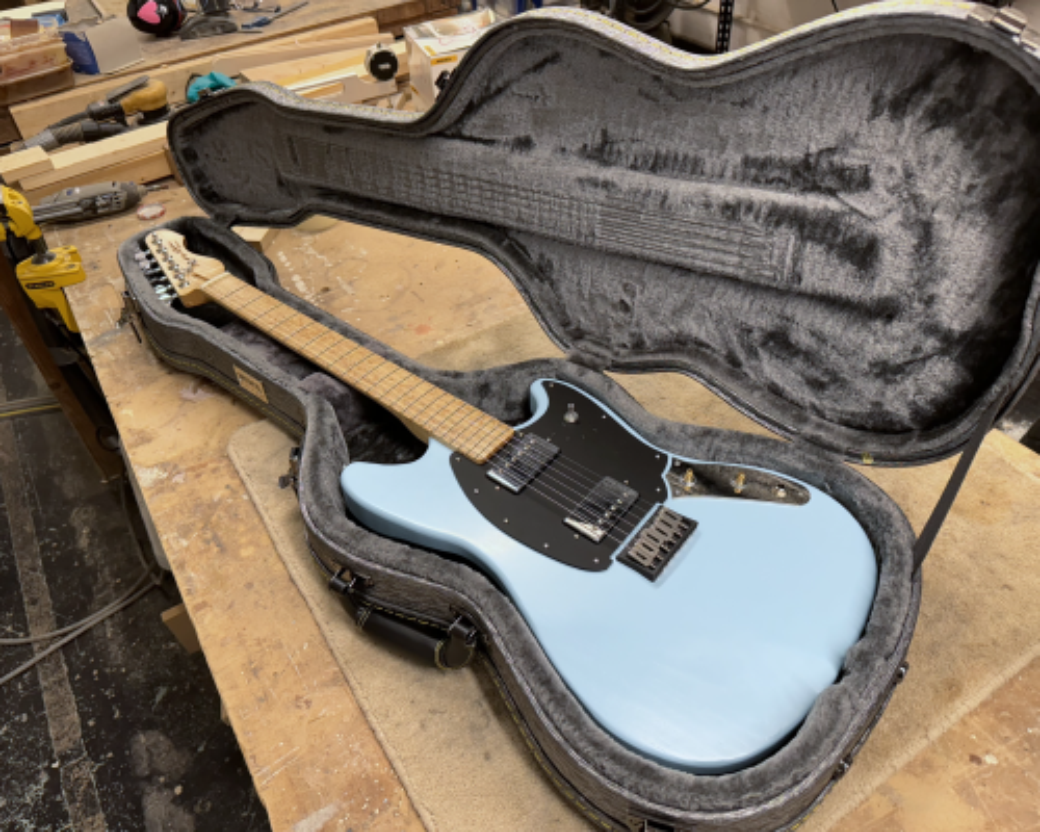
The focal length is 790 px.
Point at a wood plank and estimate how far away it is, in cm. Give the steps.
Location: (169, 75)
Endpoints: (11, 113), (373, 21)
Size in pixels = sqrt((373 - 11)**2 + (113 - 21)**2) = 374 px
Actual size ~ 83.1 cm
Depth = focal length * actual size / size in pixels = 790 * 83.1 / 374 = 175.5 cm
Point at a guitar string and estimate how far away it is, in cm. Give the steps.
Location: (543, 469)
Endpoints: (215, 298), (635, 523)
Size in pixels = sqrt((635 - 215)**2 + (523 - 298)**2) = 476 px
Actual size ~ 53.7 cm
Depth = focal length * actual size / size in pixels = 790 * 53.7 / 476 = 89.1 cm
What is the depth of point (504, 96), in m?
0.973
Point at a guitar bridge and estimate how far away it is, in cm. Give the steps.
Location: (658, 543)
Endpoints: (633, 568), (683, 516)
Size in pixels = sqrt((683 - 633)**2 + (568 - 516)**2) = 72 px
Actual size ~ 7.7 cm
Depth = focal length * actual size / size in pixels = 790 * 7.7 / 72 = 84.5 cm
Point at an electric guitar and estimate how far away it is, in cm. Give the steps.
Location: (602, 543)
Endpoints: (140, 256), (833, 681)
Size in pixels = sqrt((833 - 140)**2 + (681 - 256)**2) = 813 px
Actual size ~ 86.3 cm
Depth = focal length * actual size / size in pixels = 790 * 86.3 / 813 = 83.9 cm
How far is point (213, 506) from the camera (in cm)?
104.4
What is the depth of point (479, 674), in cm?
89.1
